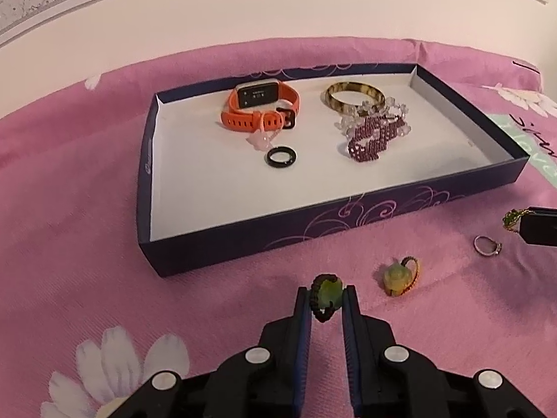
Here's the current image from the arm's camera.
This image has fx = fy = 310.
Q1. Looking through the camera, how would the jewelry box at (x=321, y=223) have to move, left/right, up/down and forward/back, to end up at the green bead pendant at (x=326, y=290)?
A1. 3 mm right / 28 mm down / 46 mm back

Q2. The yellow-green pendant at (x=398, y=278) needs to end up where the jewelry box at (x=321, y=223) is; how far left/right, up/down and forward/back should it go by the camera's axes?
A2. 41 mm left / 29 mm up / 15 mm forward

